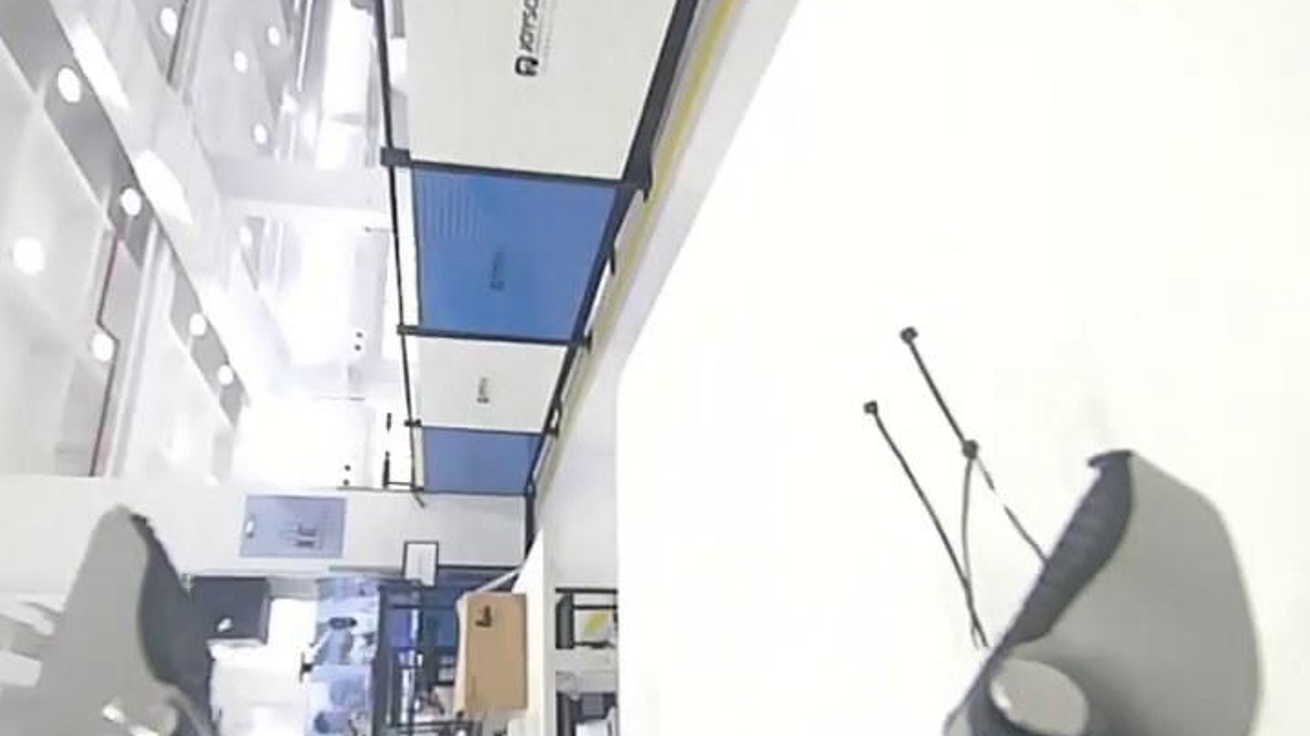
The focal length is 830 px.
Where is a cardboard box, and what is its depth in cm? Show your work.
Pixel: (490, 652)
Edge pixels: (491, 592), (491, 713)
Size in the image = 713 - 592 = 121 px
Physical size ≈ 27.6 cm
Distance from the camera = focal length · physical size / size in the image = 830 · 27.6 / 121 = 189.3 cm
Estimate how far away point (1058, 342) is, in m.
0.272
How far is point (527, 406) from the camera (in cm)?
455.3
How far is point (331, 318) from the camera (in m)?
6.643
